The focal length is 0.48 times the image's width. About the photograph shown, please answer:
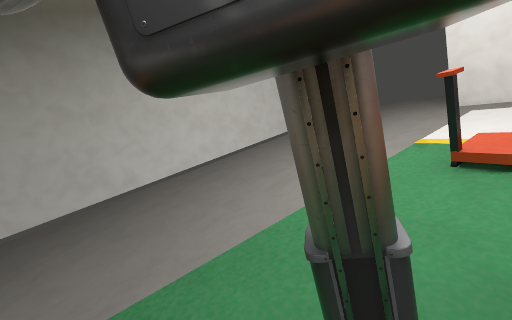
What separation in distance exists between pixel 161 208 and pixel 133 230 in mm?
591

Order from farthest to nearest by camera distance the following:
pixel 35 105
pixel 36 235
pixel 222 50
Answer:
pixel 35 105
pixel 36 235
pixel 222 50

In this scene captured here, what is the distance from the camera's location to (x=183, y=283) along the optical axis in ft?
6.318

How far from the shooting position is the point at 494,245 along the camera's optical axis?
4.900ft

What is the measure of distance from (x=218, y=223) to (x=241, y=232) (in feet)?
1.388

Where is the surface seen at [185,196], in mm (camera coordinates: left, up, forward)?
(1121, -581, 4038)

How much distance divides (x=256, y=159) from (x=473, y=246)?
3.890 m

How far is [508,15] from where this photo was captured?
3.968 metres

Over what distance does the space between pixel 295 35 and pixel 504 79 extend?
235.13 inches

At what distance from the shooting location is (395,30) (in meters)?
0.151

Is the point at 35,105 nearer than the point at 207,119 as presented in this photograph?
Yes

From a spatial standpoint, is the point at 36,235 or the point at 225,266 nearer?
the point at 225,266

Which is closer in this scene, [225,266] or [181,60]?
[181,60]

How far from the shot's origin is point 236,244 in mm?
2272

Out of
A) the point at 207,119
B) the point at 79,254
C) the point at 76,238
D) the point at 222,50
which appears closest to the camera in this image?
the point at 222,50

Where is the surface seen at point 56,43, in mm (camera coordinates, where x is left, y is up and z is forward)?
(3692, 2156, 4699)

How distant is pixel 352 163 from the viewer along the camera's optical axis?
35.7 cm

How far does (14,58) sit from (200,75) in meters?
6.206

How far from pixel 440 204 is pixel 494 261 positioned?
68.2 cm

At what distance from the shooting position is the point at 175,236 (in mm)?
2755

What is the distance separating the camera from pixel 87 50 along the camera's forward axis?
4.941 meters

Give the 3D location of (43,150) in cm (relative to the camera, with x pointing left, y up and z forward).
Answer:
(395.1, 17.7, 472.0)

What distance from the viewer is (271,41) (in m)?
0.149
